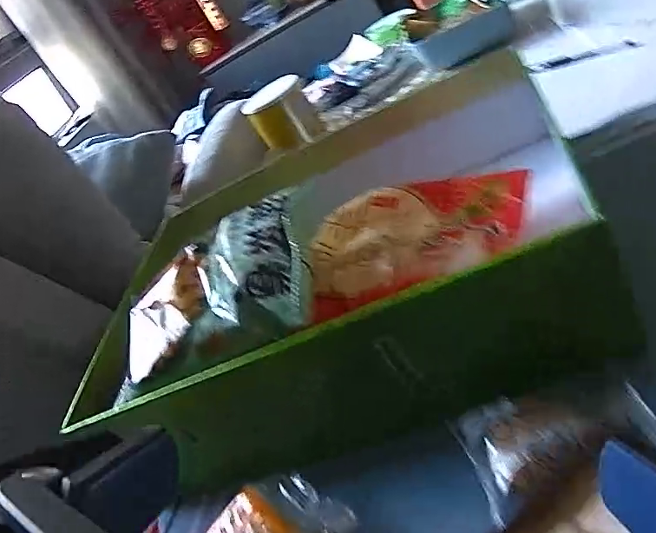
Which is nearer to the camera, would you say: the green snack bag at column 251, row 270 or the red snack bag at column 435, row 224?
1. the green snack bag
2. the red snack bag
1. the green snack bag
Which of these two is further from the camera: the point at column 624, row 5, the green open box at column 384, row 375?
1. the point at column 624, row 5
2. the green open box at column 384, row 375
1. the point at column 624, row 5
Give me the direct distance from the red snack bag at column 435, row 224 to the green open box at column 384, row 375.
1. 10.0 cm
2. 7.1 cm
1. 10.0 cm
Who is nearer to the camera, the point at column 235, row 126 or the point at column 31, row 254?
1. the point at column 31, row 254
2. the point at column 235, row 126
1. the point at column 31, row 254
